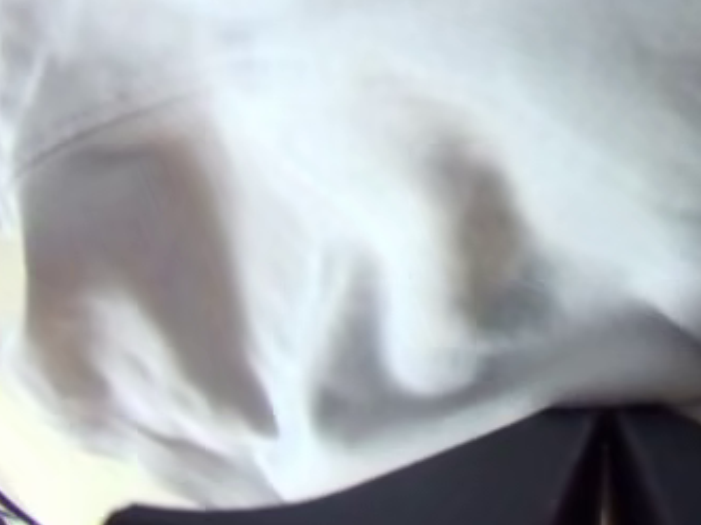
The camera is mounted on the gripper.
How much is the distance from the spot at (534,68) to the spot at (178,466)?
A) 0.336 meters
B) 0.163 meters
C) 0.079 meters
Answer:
B) 0.163 meters
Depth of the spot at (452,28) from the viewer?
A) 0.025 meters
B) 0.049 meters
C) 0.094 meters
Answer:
C) 0.094 meters
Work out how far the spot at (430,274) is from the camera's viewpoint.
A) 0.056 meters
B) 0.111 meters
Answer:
B) 0.111 meters
